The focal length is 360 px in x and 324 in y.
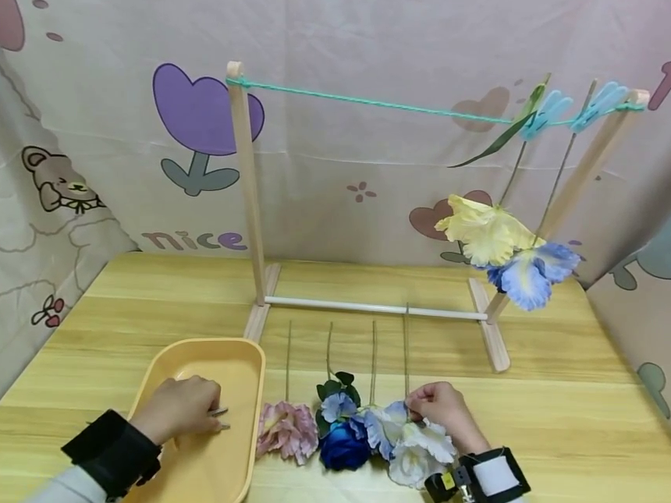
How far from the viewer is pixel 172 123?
19.87 inches

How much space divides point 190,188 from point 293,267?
0.880 ft

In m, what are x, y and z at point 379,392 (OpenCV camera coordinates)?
(0.069, 0.242, 0.552)

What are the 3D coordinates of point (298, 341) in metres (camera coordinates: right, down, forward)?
(-0.064, 0.175, 0.628)

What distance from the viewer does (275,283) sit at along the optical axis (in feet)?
2.333

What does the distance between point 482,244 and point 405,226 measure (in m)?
0.196

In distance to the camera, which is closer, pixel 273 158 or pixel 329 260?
pixel 273 158

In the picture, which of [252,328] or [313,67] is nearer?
[313,67]

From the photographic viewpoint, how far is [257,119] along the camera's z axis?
49.9 cm

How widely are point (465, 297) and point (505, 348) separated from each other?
0.428ft

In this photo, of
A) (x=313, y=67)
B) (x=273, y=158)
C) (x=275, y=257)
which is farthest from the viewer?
(x=275, y=257)

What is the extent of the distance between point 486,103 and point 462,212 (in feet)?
0.568

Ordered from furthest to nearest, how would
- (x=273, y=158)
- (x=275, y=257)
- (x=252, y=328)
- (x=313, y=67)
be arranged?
(x=275, y=257) → (x=252, y=328) → (x=273, y=158) → (x=313, y=67)

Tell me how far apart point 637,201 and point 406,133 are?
0.426m

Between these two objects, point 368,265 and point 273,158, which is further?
point 368,265

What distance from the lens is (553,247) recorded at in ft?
1.574

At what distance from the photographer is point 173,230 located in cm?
70.0

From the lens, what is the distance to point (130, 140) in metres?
0.524

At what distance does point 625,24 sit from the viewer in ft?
1.381

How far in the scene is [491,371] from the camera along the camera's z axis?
0.585m

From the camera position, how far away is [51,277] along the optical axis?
61.5 cm

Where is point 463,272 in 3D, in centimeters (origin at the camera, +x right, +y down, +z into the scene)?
(27.4, 4.9, 75.6)

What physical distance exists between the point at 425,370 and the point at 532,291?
0.227 metres
